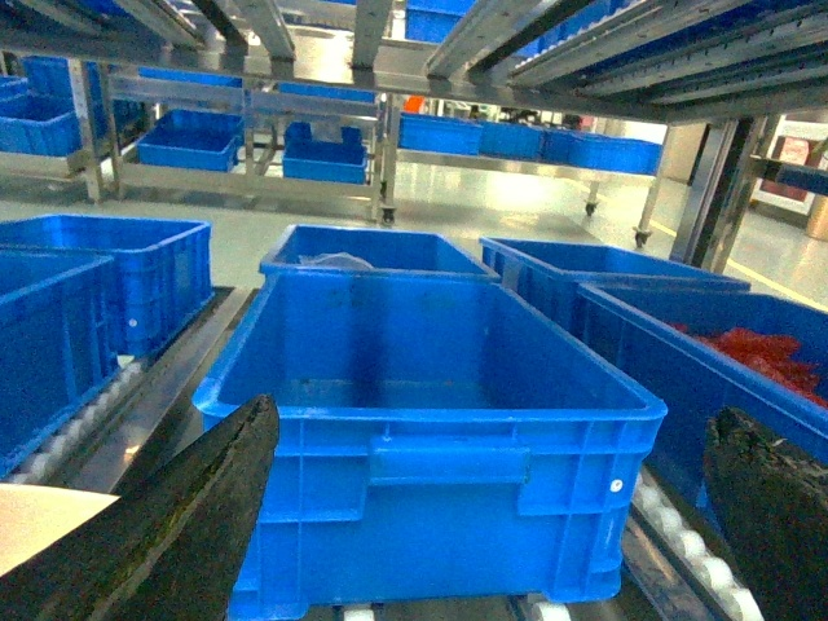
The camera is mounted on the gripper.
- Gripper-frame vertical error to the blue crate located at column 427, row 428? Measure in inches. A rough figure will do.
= 6 down
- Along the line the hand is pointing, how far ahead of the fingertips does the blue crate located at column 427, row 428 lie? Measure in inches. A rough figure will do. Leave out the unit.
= 7
